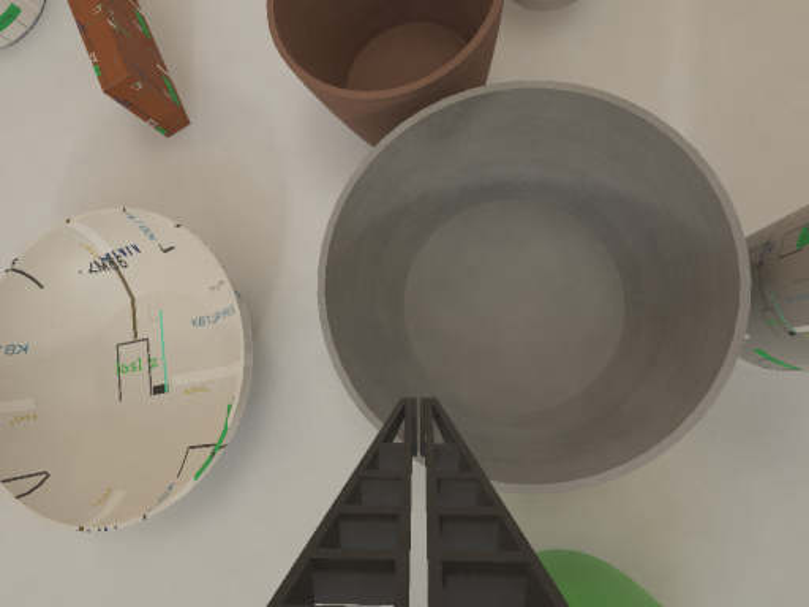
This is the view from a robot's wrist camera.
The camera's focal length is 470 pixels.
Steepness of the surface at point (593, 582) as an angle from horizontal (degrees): 88°
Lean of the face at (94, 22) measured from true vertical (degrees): 90°
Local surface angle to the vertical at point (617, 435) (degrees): 9°
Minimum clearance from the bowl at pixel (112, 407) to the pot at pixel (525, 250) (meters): 0.052 m
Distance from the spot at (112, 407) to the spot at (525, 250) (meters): 0.262 m
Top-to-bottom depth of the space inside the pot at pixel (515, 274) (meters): 0.076 m
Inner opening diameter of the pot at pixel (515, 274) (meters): 0.152 m
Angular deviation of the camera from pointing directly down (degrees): 14°
